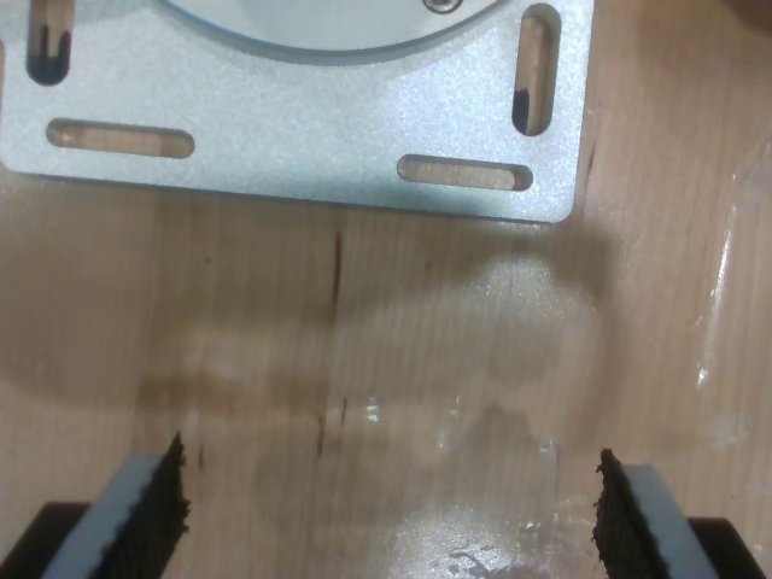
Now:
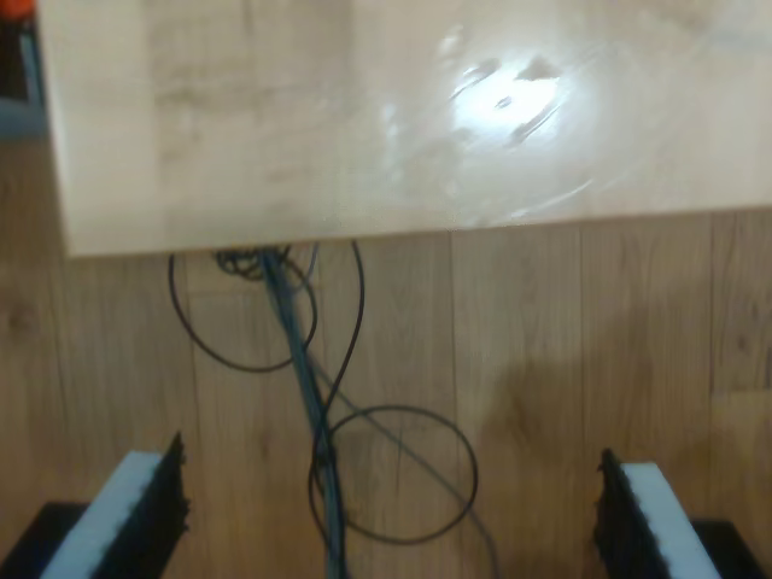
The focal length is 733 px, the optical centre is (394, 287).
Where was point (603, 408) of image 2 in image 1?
out of view
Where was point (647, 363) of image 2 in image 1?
out of view
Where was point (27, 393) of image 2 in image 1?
out of view
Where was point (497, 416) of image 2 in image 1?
out of view
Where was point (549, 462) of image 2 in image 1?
out of view
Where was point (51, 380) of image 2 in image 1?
out of view
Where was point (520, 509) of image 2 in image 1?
out of view
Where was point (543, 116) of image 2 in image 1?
out of view
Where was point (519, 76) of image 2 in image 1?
out of view
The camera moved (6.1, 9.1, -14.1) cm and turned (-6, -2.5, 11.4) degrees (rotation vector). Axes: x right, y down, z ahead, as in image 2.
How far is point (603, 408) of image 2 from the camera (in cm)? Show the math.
Match in image 1: out of view, so can't triangulate
Estimated depth ≈ 69.5 cm
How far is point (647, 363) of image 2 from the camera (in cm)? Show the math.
Match in image 1: out of view, so can't triangulate
Estimated depth ≈ 68.9 cm
